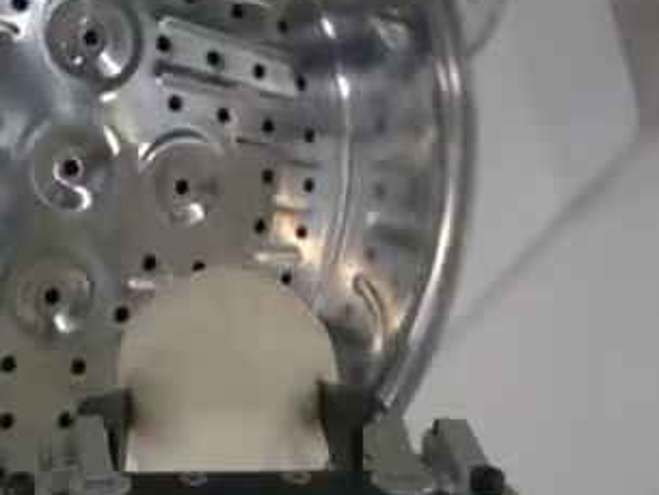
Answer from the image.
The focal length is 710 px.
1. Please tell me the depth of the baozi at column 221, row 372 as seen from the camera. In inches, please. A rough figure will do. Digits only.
9
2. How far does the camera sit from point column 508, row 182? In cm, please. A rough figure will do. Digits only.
67
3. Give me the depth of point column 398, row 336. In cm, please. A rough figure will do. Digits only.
31
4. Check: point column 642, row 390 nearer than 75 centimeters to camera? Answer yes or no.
yes
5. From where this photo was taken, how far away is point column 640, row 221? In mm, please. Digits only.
687
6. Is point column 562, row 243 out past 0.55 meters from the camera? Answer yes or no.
yes
